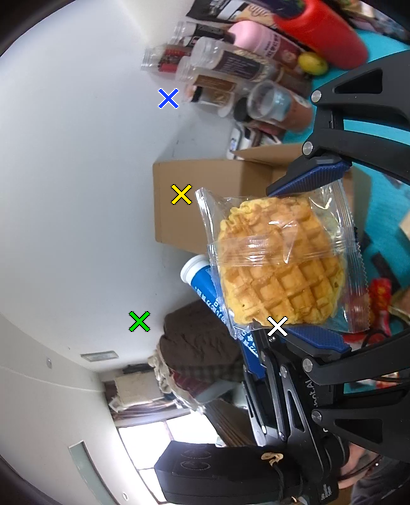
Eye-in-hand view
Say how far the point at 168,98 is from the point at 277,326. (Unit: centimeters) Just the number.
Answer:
48.2
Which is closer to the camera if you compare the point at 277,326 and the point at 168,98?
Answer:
point at 277,326
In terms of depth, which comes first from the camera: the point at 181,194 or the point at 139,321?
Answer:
point at 181,194
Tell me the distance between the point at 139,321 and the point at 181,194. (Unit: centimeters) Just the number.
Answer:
102.9
